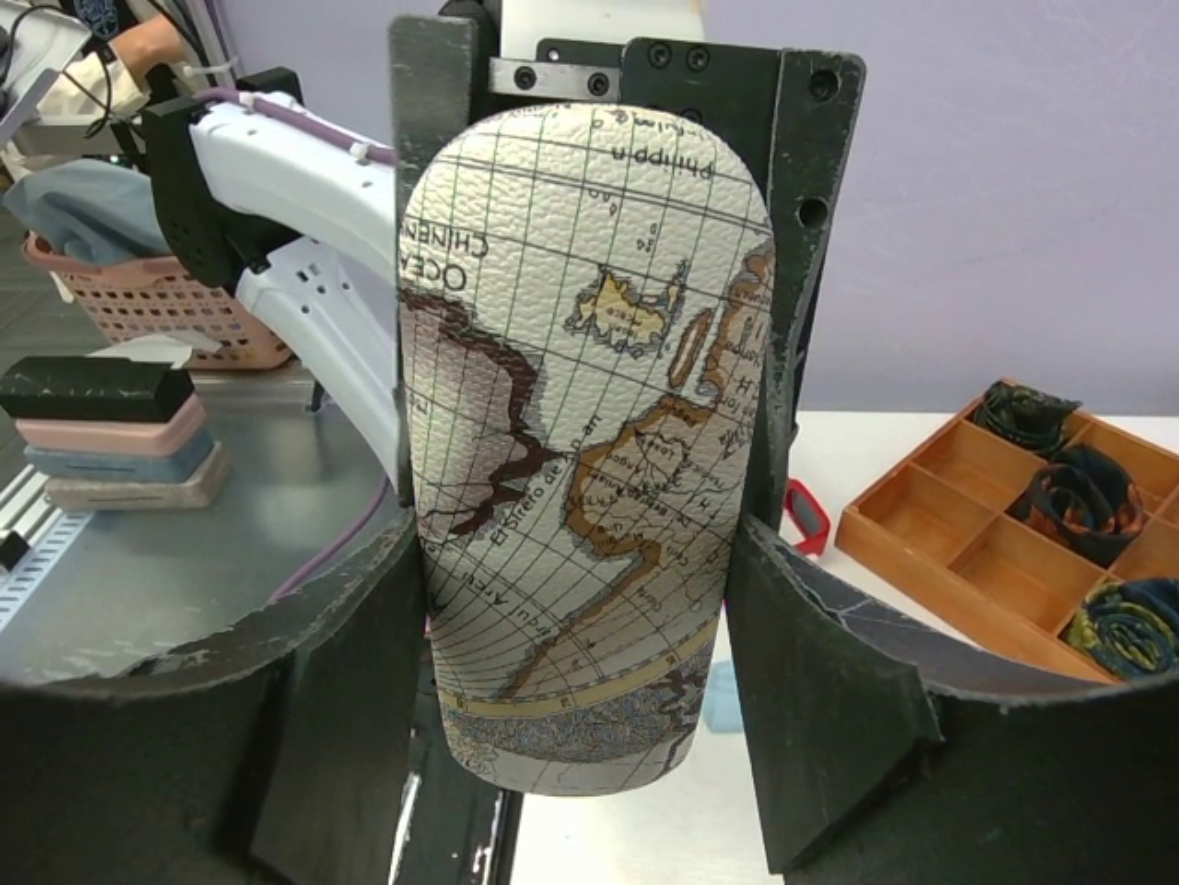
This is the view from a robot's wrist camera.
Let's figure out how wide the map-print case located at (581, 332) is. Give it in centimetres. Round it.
Approximately 6 cm
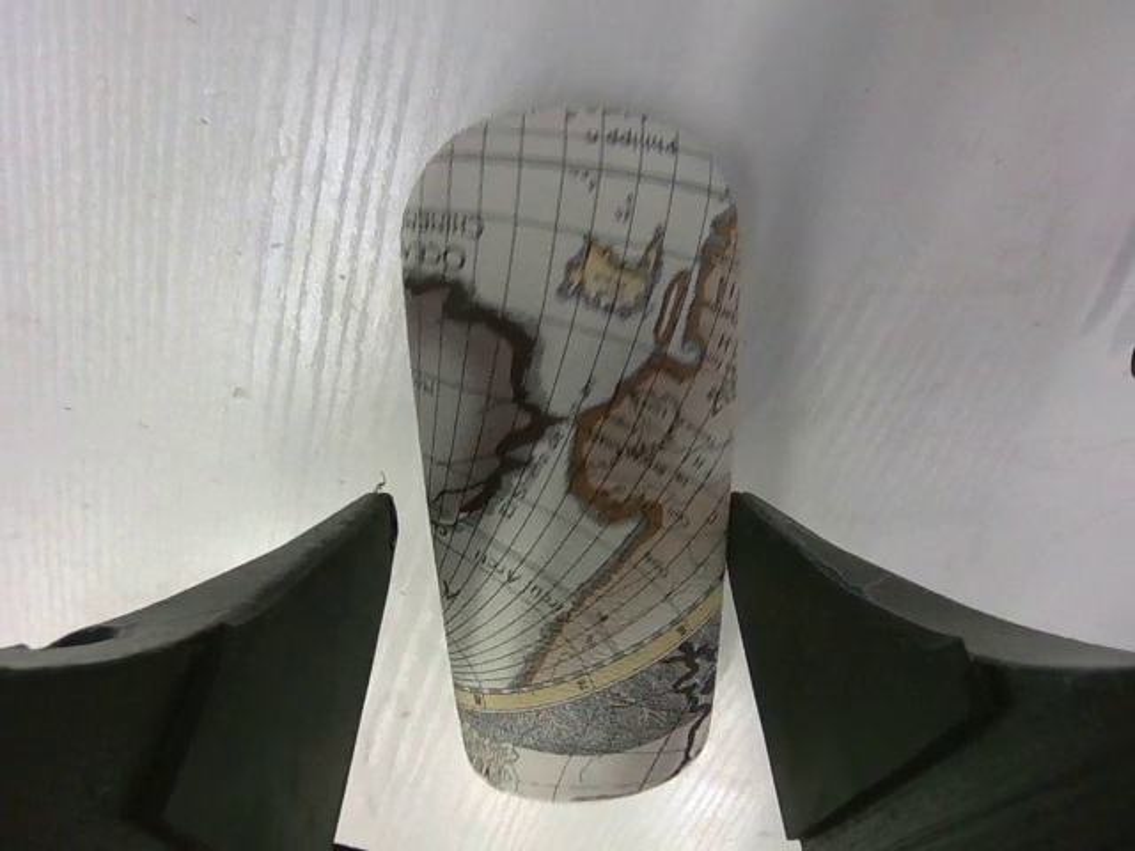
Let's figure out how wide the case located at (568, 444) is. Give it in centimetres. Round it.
Approximately 6 cm
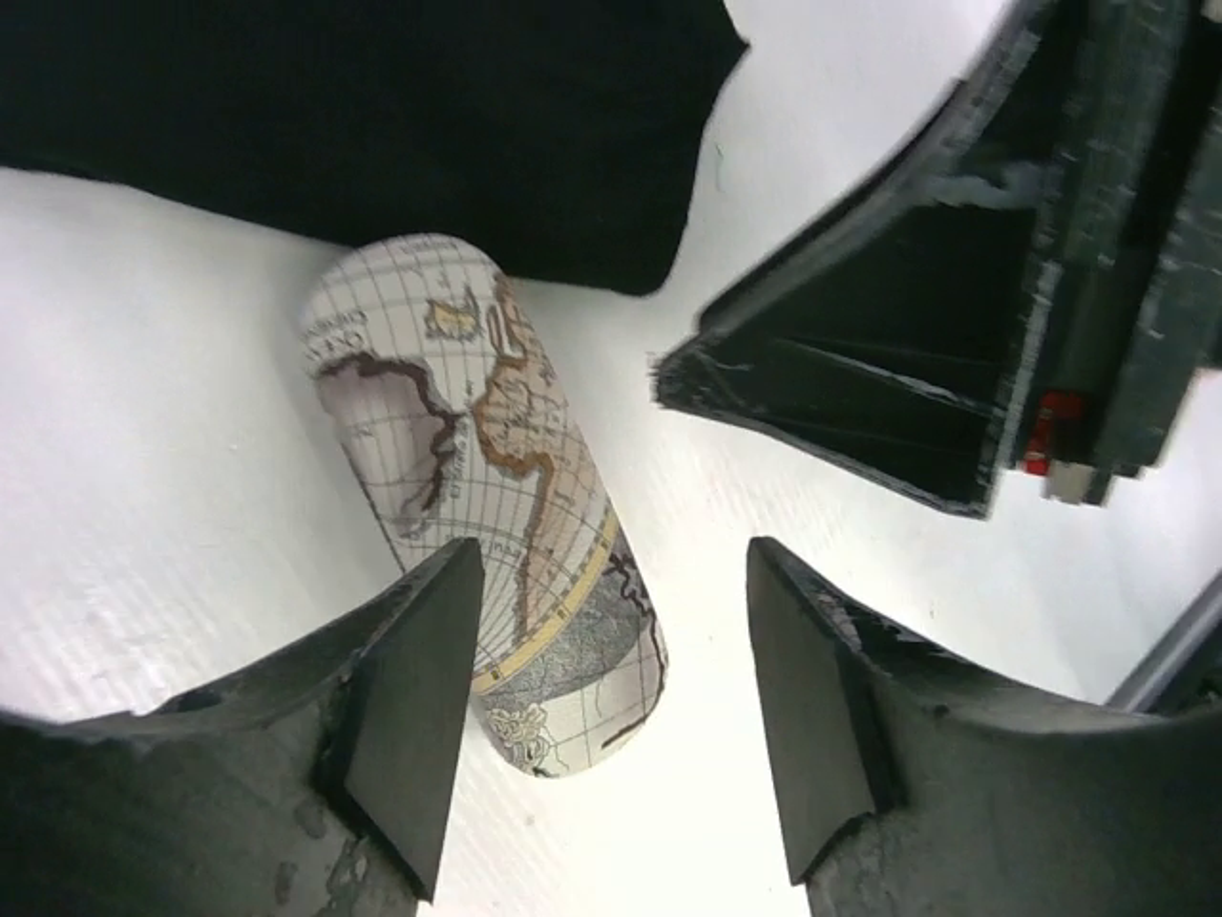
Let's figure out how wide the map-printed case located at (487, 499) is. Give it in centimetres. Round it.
Approximately 6 cm
